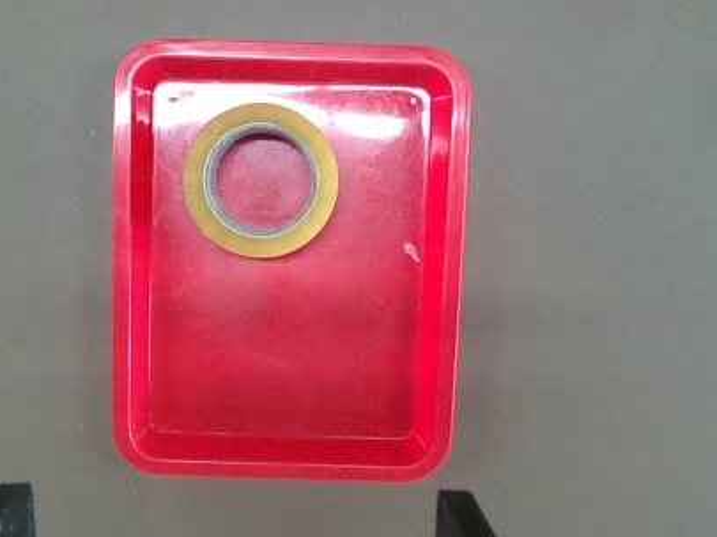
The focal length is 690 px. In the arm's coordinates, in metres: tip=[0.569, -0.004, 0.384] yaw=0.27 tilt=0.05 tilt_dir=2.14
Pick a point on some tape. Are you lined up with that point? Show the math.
Tape: pixel (255, 119)
Going straight down, the gripper lands at: (275, 297)
Error right in the picture: about -0.012 m
Error up in the picture: about 0.134 m
Picture right, in the arm's axes = (cos(yaw), sin(yaw)) = (cos(0.27), sin(0.27)) = (0.964, 0.267)
Picture up, in the arm's axes = (-sin(yaw), cos(yaw)) = (-0.267, 0.964)
Move = error right * picture right + error up * picture up = -0.012 * (0.964, 0.267) + 0.134 * (-0.267, 0.964) = (-0.047, 0.126) m
Target = tip + move = (0.569, -0.004) + (-0.047, 0.126) = (0.522, 0.122) m
Length of the move = sqrt((-0.047)^2 + 0.126^2) = 0.134 m
Lined up (within 0.02 m)? 0.134 >= 0.02, so no
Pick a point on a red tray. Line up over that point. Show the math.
Red tray: pixel (303, 364)
Going straight down, the gripper lands at: (275, 297)
Error right in the picture: about 0.022 m
Error up in the picture: about -0.055 m
Picture right, in the arm's axes = (cos(yaw), sin(yaw)) = (cos(0.27), sin(0.27)) = (0.964, 0.267)
Picture up, in the arm's axes = (-sin(yaw), cos(yaw)) = (-0.267, 0.964)
Move = error right * picture right + error up * picture up = 0.022 * (0.964, 0.267) + (-0.055) * (-0.267, 0.964) = (0.036, -0.047) m
Target = tip + move = (0.569, -0.004) + (0.036, -0.047) = (0.605, -0.051) m
Length of the move = sqrt(0.036^2 + (-0.047)^2) = 0.059 m
Lined up before the move (within 0.02 m)? 0.059 >= 0.02, so no
